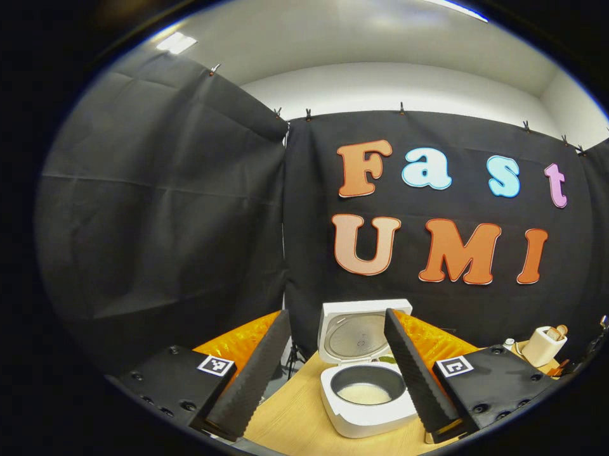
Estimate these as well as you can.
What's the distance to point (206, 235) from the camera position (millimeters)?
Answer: roughly 698 mm
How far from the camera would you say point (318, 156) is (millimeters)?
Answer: roughly 1023 mm
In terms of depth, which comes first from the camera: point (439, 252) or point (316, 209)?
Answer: point (439, 252)
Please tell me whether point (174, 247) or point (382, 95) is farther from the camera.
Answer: point (382, 95)
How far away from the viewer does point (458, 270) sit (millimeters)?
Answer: roughly 657 mm
